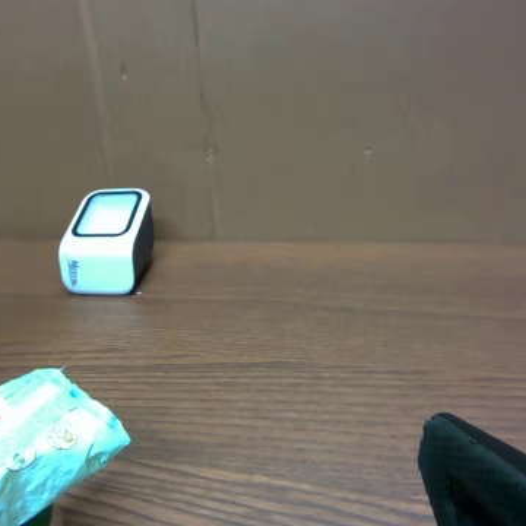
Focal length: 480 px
Would the NumPy slice img[:, img.shape[1] // 2:] include the pale green packet at pixel [48, 436]?
Answer:
no
In a 1x2 grid whose cells are indexed by decreasing x, which cell contains the pale green packet at pixel [48, 436], column 0 or column 1?
Answer:
column 1
